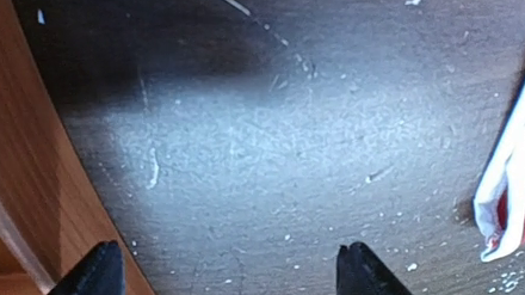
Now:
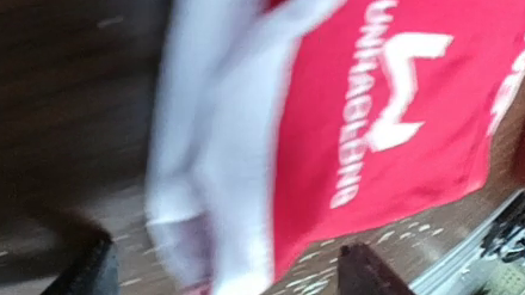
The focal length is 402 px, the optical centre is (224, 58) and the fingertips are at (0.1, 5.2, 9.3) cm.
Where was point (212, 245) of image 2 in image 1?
[503, 215]
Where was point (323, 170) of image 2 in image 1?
out of view
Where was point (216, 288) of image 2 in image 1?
[502, 239]
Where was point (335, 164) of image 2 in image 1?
out of view
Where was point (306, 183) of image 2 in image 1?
out of view
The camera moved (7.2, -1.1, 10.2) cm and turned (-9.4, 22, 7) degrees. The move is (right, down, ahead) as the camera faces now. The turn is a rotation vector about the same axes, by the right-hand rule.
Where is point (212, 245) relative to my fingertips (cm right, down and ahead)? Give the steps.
Match in image 1: (503, 215)
Lens distortion: too large to triangulate
Depth ≈ 9.2 cm
Right of the camera ≈ -0.3 cm
Down from the camera ≈ 4.6 cm
From the fingertips = (right, down, depth) - fingertips = (-0.3, 4.6, 9.2) - (0.1, 5.2, 9.3) = (-0.4, -0.6, -0.1) cm
Between the fingers? yes
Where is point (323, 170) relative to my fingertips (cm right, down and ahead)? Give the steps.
Match in image 1: out of view, so can't triangulate
Depth ≈ 10.4 cm
Right of the camera ≈ 2.7 cm
Down from the camera ≈ 3.0 cm
From the fingertips = (right, down, depth) - fingertips = (2.7, 3.0, 10.4) - (0.1, 5.2, 9.3) = (2.6, -2.2, 1.1) cm
Between the fingers? no
